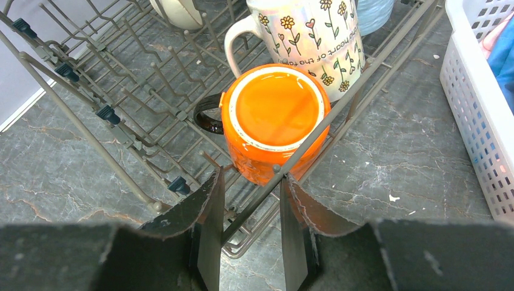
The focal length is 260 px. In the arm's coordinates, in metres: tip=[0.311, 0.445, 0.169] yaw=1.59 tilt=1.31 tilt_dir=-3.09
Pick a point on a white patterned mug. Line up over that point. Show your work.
White patterned mug: pixel (305, 28)
Where the gripper would land: (270, 216)
Offset right in the picture ≈ 0.040 m
Offset up in the picture ≈ 0.129 m
Picture right, in the arm's axes = (cos(yaw), sin(yaw)) = (cos(1.59), sin(1.59)) = (-0.019, 1.000)
Picture up, in the arm's axes = (-sin(yaw), cos(yaw)) = (-1.000, -0.019)
Move = offset right × picture right + offset up × picture up = 0.040 × (-0.019, 1.000) + 0.129 × (-1.000, -0.019) = (-0.130, 0.038) m
New position = tip + move = (0.311, 0.445) + (-0.130, 0.038) = (0.181, 0.483) m
Distance to move = √((-0.130)² + 0.038²) = 0.135 m
Already lined up (within 0.02 m)? 0.135 ≥ 0.02, so no
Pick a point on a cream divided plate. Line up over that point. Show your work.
Cream divided plate: pixel (182, 14)
Where the gripper would land: (270, 216)
Offset right in the picture ≈ -0.103 m
Offset up in the picture ≈ 0.243 m
Picture right, in the arm's axes = (cos(yaw), sin(yaw)) = (cos(1.59), sin(1.59)) = (-0.019, 1.000)
Picture up, in the arm's axes = (-sin(yaw), cos(yaw)) = (-1.000, -0.019)
Move = offset right × picture right + offset up × picture up = -0.103 × (-0.019, 1.000) + 0.243 × (-1.000, -0.019) = (-0.241, -0.108) m
New position = tip + move = (0.311, 0.445) + (-0.241, -0.108) = (0.070, 0.337) m
Distance to move = √((-0.241)² + (-0.108)²) = 0.264 m
Already lined up (within 0.02 m)? 0.264 ≥ 0.02, so no
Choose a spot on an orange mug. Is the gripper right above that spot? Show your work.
Orange mug: pixel (273, 104)
Where the gripper would land: (270, 216)
Offset right in the picture ≈ 0.011 m
Offset up in the picture ≈ 0.065 m
Picture right, in the arm's axes = (cos(yaw), sin(yaw)) = (cos(1.59), sin(1.59)) = (-0.019, 1.000)
Picture up, in the arm's axes = (-sin(yaw), cos(yaw)) = (-1.000, -0.019)
Move = offset right × picture right + offset up × picture up = 0.011 × (-0.019, 1.000) + 0.065 × (-1.000, -0.019) = (-0.065, 0.010) m
New position = tip + move = (0.311, 0.445) + (-0.065, 0.010) = (0.246, 0.455) m
Distance to move = √((-0.065)² + 0.010²) = 0.066 m
Lined up (within 0.02 m)? 0.066 ≥ 0.02, so no
